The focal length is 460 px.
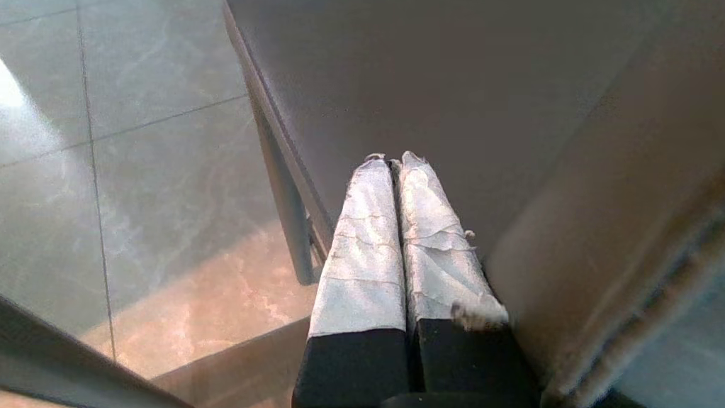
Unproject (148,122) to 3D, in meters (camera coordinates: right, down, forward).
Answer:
(-0.520, -0.198, 1.106)

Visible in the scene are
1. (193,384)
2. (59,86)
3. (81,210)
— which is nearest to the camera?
(193,384)

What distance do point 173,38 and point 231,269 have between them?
2.593 ft

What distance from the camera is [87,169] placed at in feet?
3.336

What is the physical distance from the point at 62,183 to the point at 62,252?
0.612 ft

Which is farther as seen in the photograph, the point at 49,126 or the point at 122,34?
the point at 122,34

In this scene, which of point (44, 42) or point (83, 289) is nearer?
point (83, 289)

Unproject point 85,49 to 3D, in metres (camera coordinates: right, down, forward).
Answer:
(-0.782, -0.436, 1.272)

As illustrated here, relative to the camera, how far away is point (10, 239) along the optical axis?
908mm

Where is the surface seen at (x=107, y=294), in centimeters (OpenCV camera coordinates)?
(-47.3, 16.7, 84.5)

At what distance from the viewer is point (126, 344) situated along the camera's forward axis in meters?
0.792

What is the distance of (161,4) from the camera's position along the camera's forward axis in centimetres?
140.4

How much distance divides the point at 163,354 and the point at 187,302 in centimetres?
9.7

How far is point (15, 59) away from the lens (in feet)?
4.068

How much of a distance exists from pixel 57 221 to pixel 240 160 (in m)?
0.393

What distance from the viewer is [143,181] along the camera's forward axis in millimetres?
1000

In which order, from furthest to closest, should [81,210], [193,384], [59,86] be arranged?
1. [59,86]
2. [81,210]
3. [193,384]

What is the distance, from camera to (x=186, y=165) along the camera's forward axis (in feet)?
3.377

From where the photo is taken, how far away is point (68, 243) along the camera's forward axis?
906 mm

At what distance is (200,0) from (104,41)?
31.5 cm

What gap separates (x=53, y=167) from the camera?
101.8 cm

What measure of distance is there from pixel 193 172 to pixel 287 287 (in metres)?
0.361
